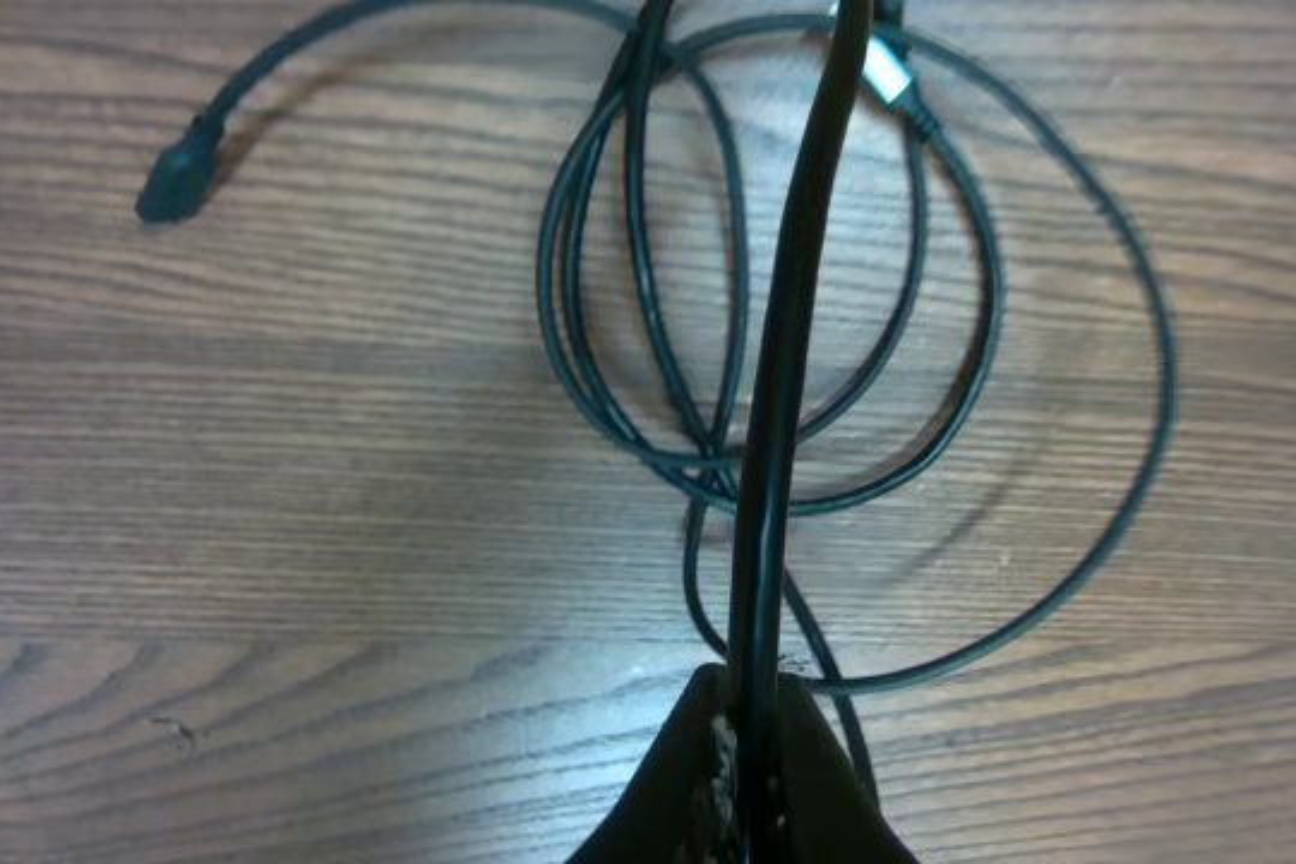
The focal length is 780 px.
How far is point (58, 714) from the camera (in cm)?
22.9
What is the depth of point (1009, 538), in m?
0.250
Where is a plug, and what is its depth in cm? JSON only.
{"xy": [174, 193], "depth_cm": 20.0}
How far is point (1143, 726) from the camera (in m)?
0.273
